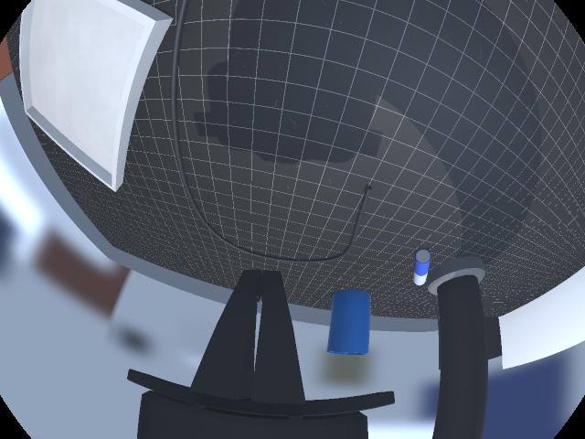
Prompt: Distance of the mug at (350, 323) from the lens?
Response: approx. 286 mm

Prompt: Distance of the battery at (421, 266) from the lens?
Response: approx. 199 mm

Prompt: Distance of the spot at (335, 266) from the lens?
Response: approx. 263 mm

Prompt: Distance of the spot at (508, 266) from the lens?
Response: approx. 204 mm

